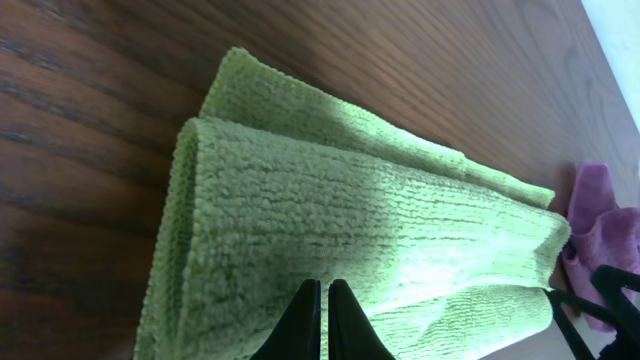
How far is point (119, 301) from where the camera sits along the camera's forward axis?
0.09 metres

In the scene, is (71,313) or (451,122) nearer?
(71,313)

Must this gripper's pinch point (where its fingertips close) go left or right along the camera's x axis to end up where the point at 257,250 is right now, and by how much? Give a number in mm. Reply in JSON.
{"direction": "left", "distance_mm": 18}

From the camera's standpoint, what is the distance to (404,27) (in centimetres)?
17.1

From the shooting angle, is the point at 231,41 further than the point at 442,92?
No

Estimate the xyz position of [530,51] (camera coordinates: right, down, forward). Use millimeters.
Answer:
(185, -115, 286)

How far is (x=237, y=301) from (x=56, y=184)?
56 mm

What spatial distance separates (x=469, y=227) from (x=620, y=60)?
0.53 meters

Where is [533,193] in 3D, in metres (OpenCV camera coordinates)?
(0.173, 0.010, 0.263)

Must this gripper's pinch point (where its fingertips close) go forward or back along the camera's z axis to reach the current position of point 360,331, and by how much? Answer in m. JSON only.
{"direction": "back", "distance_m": 0.032}

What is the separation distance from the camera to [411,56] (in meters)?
0.18

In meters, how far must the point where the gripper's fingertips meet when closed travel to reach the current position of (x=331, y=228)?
0.02

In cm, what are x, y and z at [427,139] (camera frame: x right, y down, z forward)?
(6.1, -2.4, 18.8)

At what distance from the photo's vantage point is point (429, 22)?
185 mm

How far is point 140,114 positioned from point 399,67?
126mm

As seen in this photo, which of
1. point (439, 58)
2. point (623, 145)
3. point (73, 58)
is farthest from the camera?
point (623, 145)

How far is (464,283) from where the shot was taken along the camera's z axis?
0.18 m

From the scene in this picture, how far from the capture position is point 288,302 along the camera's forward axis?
0.10 metres

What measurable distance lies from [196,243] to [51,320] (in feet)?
0.14

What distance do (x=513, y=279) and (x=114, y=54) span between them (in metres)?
0.26

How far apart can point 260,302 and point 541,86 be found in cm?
33.7

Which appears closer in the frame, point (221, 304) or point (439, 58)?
point (221, 304)

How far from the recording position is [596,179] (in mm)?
370

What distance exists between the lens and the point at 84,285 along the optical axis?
3.40 inches

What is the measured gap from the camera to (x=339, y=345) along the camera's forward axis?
6.3cm

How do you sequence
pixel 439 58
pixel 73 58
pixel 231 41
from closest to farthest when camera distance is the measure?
pixel 73 58, pixel 231 41, pixel 439 58

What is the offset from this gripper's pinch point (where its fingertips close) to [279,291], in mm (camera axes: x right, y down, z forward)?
(-12, 0, 4)
